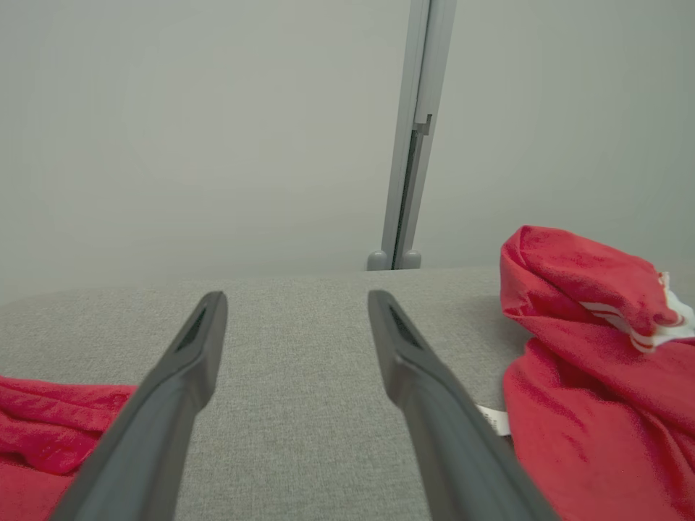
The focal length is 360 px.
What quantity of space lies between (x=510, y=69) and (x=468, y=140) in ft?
0.41

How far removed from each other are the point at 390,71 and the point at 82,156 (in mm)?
522

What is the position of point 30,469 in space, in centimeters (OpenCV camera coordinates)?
(-12.5, 8.3, 11.9)

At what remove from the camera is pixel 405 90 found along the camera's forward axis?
60.8 centimetres

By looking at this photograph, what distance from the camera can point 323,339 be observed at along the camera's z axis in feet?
0.93

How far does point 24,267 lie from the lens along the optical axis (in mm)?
596

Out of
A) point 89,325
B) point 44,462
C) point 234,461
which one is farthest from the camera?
point 89,325

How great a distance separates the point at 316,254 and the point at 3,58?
58.5cm

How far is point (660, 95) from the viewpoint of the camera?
0.69 meters

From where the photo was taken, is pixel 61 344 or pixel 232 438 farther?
pixel 61 344

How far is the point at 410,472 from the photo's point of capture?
18.7 cm

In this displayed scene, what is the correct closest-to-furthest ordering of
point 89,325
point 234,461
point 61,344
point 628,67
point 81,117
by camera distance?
point 234,461
point 61,344
point 89,325
point 81,117
point 628,67

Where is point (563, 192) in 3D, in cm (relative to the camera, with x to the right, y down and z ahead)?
(42.3, -13.4, 74.9)

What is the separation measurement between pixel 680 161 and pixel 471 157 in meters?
0.45

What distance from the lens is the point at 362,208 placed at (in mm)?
685

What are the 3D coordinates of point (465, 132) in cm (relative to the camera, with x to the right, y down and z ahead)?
(20.5, -22.6, 65.8)

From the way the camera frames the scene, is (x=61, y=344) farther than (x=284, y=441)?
Yes

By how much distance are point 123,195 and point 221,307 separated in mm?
614

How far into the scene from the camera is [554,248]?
0.909 feet

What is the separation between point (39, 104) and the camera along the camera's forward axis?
1.618 feet

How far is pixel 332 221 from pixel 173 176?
0.972ft

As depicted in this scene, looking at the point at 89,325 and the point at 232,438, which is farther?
the point at 89,325

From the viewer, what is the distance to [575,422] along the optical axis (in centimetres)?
20.9
